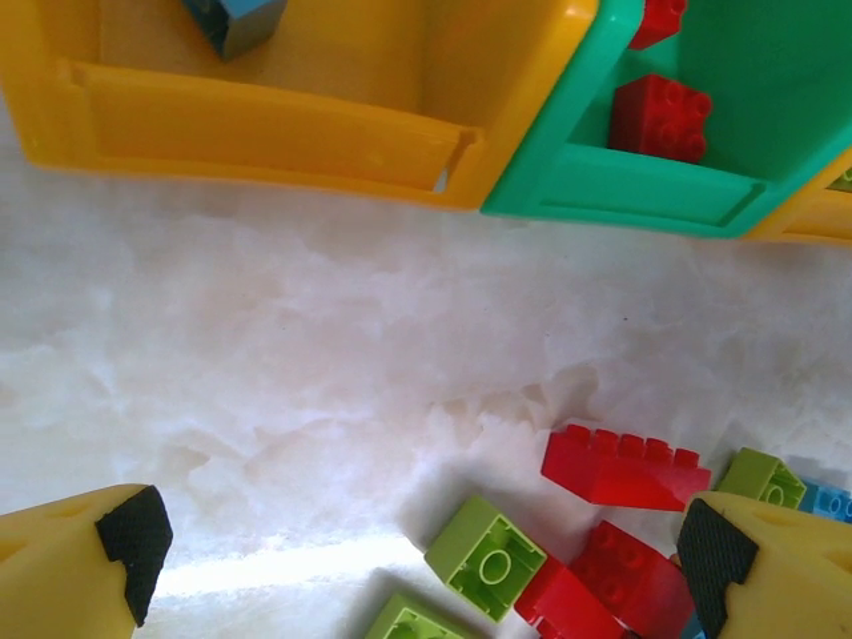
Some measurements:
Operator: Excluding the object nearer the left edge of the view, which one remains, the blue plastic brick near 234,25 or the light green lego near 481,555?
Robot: the light green lego
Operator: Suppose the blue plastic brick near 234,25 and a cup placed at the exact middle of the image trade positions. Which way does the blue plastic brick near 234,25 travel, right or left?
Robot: right
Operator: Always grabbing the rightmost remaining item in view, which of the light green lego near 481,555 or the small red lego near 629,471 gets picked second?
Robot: the light green lego
